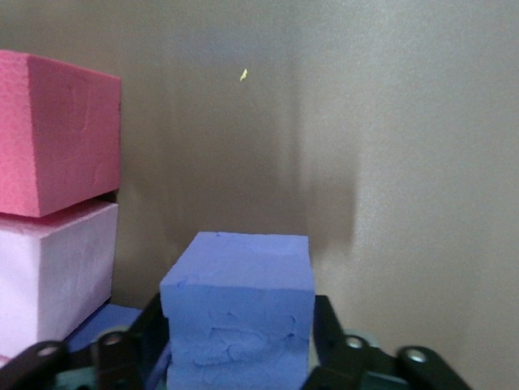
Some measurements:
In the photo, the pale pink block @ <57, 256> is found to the left of the gripper.
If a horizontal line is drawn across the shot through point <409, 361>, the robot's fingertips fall above it.
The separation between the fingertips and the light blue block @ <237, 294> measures 2.0 inches.
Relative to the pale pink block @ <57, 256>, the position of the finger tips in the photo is lower.
